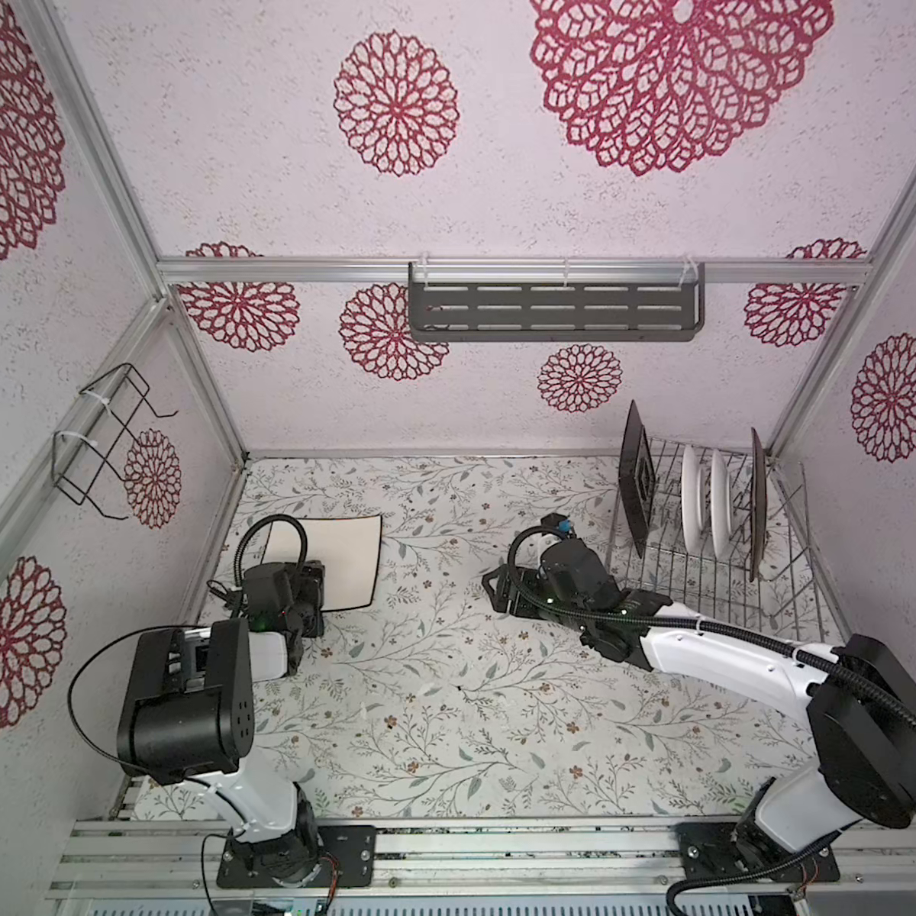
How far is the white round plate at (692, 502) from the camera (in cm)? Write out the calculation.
Opposite edges: (692, 450), (692, 553)
Actual span ≈ 17.9 cm
Apparent span = 553 - 450 = 103 px
Focal length ≈ 570 px
Depth = focal length * actual span / apparent span = 570 * 17.9 / 103 = 99.1 cm
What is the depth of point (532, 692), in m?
0.91
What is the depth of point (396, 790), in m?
0.82
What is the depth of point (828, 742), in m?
0.46
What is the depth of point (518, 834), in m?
0.79
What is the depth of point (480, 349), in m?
1.09
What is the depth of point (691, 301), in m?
0.94
